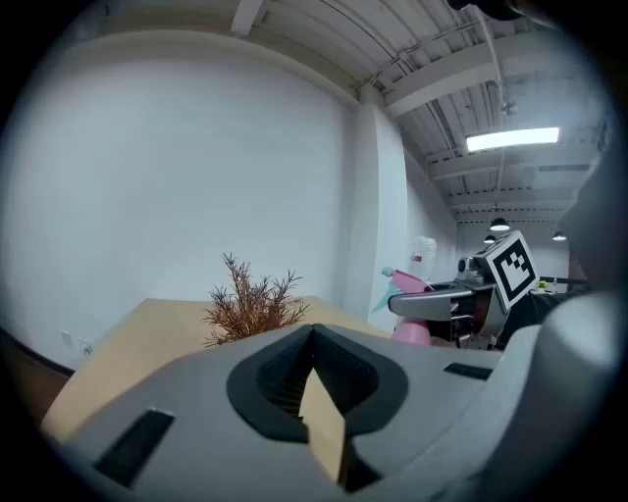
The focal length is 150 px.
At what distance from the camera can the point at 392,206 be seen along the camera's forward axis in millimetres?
1180

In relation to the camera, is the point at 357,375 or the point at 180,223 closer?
the point at 357,375

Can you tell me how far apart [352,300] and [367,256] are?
37.4 centimetres

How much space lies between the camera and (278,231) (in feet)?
2.986

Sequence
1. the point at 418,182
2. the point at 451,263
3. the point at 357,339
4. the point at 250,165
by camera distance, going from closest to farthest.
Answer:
the point at 357,339 → the point at 250,165 → the point at 418,182 → the point at 451,263

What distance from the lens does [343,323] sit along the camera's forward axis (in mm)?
710

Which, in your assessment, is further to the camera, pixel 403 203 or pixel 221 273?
pixel 403 203

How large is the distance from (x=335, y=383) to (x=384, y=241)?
116.7 centimetres

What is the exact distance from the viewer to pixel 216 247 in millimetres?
726

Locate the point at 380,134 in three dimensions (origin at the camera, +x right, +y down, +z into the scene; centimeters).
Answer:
(65.0, -115.3, 118.2)

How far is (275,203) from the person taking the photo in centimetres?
89.2

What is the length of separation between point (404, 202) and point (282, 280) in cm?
133.2

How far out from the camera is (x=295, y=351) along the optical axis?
0.260 ft

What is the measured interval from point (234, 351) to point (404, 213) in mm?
1574

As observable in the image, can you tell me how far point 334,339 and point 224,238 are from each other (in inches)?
33.49

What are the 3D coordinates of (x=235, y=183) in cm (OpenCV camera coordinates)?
(-45.8, -38.8, 75.9)

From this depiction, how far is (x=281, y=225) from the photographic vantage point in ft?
3.015

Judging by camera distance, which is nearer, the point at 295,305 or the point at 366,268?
the point at 295,305

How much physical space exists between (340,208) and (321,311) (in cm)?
79.7

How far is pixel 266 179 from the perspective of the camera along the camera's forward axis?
85.3cm

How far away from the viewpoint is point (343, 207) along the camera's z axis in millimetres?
1183

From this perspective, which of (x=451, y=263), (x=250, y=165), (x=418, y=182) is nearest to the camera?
(x=250, y=165)

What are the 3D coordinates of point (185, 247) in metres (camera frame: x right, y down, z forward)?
(-0.681, -0.015, 0.639)
